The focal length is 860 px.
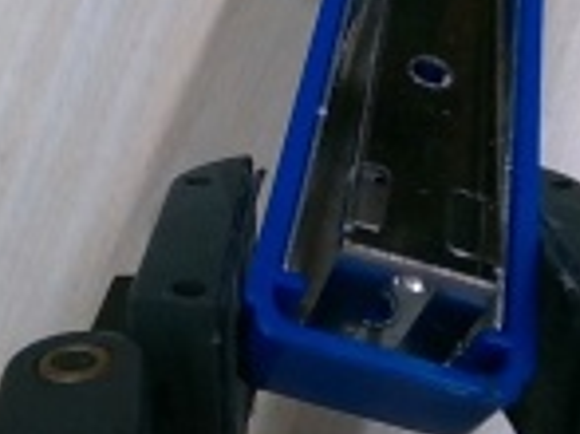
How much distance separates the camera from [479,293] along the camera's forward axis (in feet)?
0.256

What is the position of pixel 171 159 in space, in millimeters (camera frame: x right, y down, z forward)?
(-19, -9, 141)

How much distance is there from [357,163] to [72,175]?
0.069 meters

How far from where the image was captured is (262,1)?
0.150 meters

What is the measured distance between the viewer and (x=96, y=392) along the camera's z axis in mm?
69

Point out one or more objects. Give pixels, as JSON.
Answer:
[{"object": "stapler", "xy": [420, 116]}]

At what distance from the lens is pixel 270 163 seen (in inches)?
5.60

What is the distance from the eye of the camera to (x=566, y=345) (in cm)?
7.9

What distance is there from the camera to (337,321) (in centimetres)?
8.2

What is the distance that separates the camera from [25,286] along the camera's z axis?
0.438 feet

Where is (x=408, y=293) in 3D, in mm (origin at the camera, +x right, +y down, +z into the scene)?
(11, 7, 78)

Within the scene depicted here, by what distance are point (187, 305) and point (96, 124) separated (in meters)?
0.074

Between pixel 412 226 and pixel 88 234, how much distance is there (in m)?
0.071

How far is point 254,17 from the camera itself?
0.489 feet
